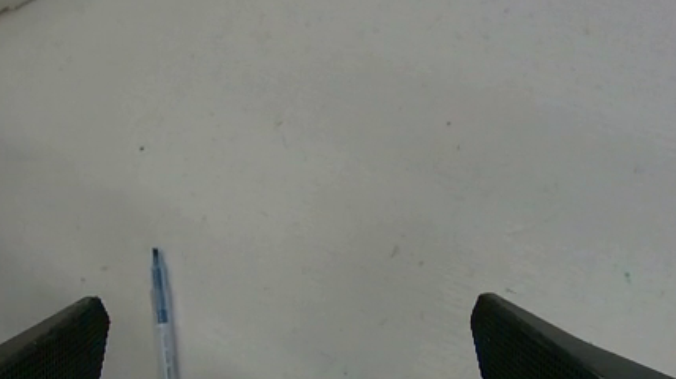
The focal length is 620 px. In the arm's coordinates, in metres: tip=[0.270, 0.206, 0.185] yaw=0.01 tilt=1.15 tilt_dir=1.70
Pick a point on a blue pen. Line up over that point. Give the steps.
Blue pen: pixel (168, 378)
Going straight down, the gripper lands at: (386, 343)
Error right in the picture ≈ -0.117 m
Error up in the picture ≈ -0.017 m
Picture right, in the arm's axes = (cos(yaw), sin(yaw)) = (cos(0.01), sin(0.01)) = (1.000, 0.010)
Picture up, in the arm's axes = (-sin(yaw), cos(yaw)) = (-0.010, 1.000)
Move = error right × picture right + error up × picture up = -0.117 × (1.000, 0.010) + (-0.017) × (-0.010, 1.000) = (-0.117, -0.018) m
Target = tip + move = (0.270, 0.206) + (-0.117, -0.018) = (0.153, 0.188) m
Length of the move = √((-0.117)² + (-0.018)²) = 0.118 m
Lined up already (within 0.02 m)? 0.118 ≥ 0.02, so no
